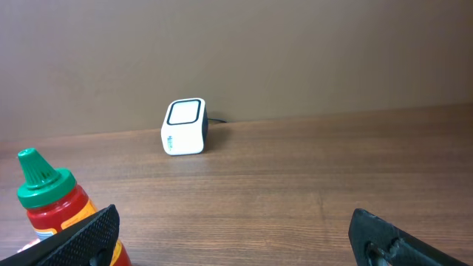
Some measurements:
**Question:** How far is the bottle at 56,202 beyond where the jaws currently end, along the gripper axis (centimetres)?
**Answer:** 7.8 cm

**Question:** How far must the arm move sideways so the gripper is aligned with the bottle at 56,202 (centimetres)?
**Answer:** 14.4 cm to the left

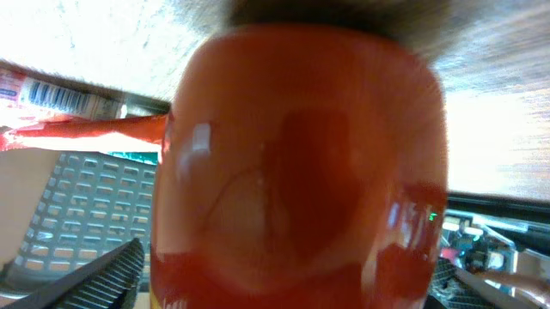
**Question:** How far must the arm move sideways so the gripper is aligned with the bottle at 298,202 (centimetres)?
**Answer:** 0.6 cm to the right

